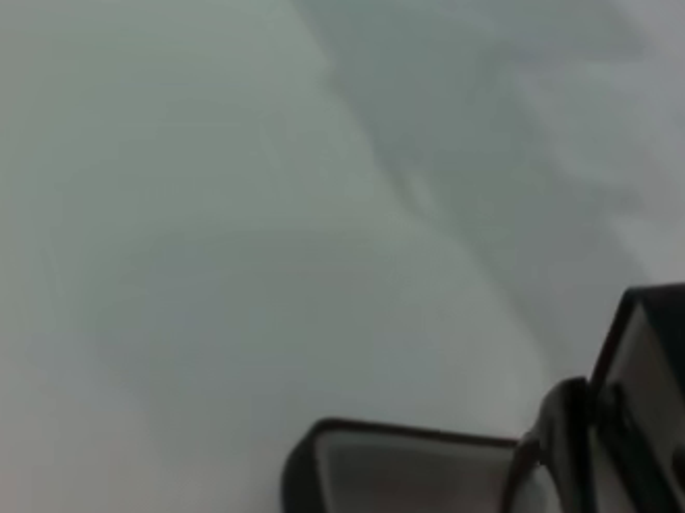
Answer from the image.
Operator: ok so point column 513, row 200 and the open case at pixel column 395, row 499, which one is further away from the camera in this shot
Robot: point column 513, row 200
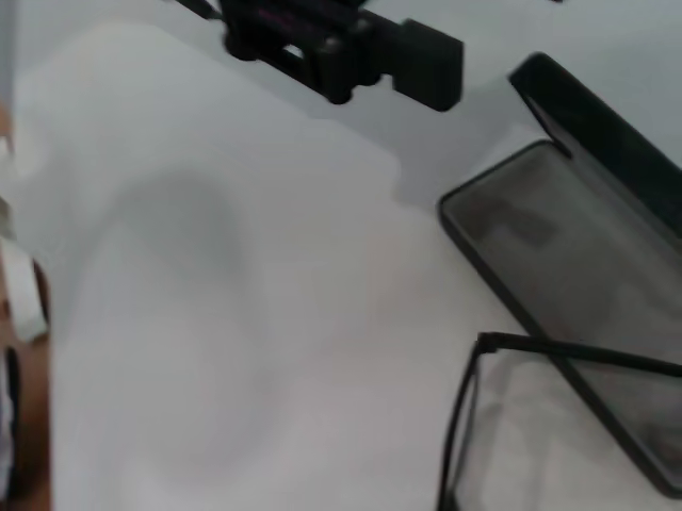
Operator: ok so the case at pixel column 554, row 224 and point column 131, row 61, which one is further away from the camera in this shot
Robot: point column 131, row 61
